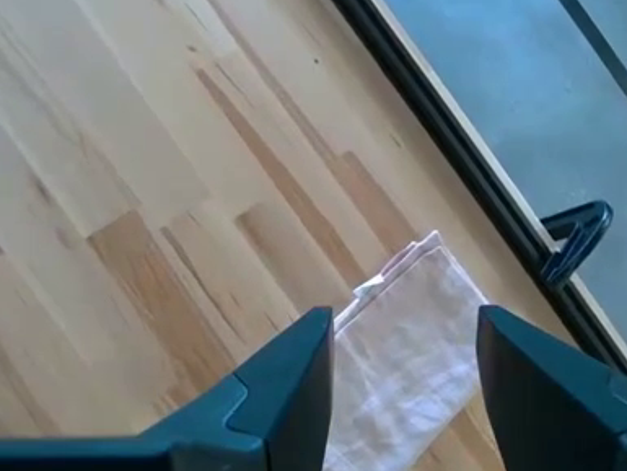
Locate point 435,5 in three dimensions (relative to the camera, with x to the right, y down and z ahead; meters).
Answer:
(0.373, -0.697, 1.580)

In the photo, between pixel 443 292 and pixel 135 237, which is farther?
pixel 443 292

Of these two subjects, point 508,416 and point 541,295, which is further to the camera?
point 541,295

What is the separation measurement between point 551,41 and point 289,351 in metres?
1.879

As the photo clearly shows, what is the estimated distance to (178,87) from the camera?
419 mm

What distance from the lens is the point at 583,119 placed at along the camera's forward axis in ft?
5.318

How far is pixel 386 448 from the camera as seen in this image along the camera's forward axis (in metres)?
0.389

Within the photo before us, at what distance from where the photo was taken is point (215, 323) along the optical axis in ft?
1.272

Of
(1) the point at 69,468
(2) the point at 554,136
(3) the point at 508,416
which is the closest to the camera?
(1) the point at 69,468

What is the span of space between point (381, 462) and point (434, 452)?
4.6 cm

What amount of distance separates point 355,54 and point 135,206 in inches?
8.85

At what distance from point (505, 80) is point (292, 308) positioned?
1.427 m

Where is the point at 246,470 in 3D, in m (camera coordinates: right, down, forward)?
(-0.006, 0.023, 0.052)

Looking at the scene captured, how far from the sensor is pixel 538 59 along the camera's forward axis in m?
1.631

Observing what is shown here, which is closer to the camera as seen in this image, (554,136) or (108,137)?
(108,137)

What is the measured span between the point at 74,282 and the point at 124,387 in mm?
78

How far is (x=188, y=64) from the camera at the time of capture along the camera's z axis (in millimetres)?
425

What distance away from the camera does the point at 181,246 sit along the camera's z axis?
0.394 metres

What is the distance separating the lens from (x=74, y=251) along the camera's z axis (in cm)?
37.6

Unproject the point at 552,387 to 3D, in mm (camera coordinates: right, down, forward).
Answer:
(33, 21, 70)

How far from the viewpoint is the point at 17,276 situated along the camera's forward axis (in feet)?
1.198

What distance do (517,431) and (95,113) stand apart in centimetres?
38.9

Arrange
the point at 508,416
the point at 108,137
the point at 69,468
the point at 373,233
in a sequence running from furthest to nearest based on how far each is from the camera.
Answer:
the point at 373,233
the point at 108,137
the point at 508,416
the point at 69,468
